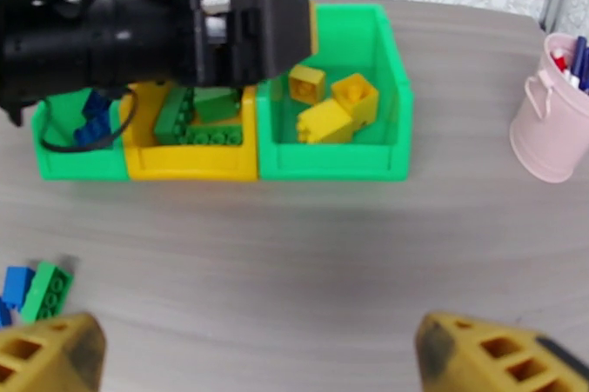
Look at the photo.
Which way do you tap the yellow brick at (324, 122), left or right in this view, to close the gap between it and the bigger green brick at (50, 284)?
Left.

In a horizontally flipped, selfie-style version of this photo, is the bigger green brick at (50, 284) on the left or right?
Right.

Moving the short blue brick at (19, 277) which way, right or left, would make it more off-centre in the picture?
Left.

Scanning the photo bottom row first and moving up, which gets encountered later, the bigger green brick at (50, 284) or the yellow brick at (324, 122)?
The yellow brick.

To reach the short blue brick at (19, 277) starting at the yellow brick at (324, 122), which would be the wrong way to move in the image, left or right?
Right.

